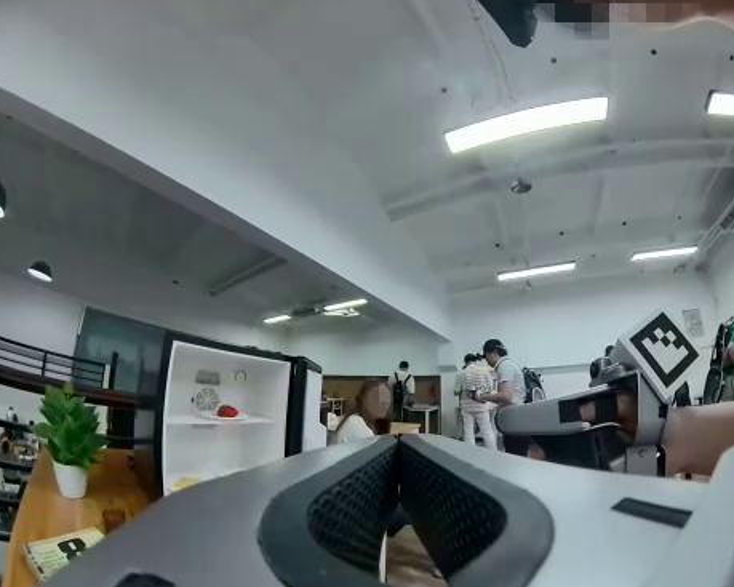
From the lens, the spot at pixel (335, 195) is about 7.9ft away.
The spot at pixel (472, 418) appears at a camera distance of 10.0ft.
The depth at the spot at pixel (315, 195) is 7.1ft.
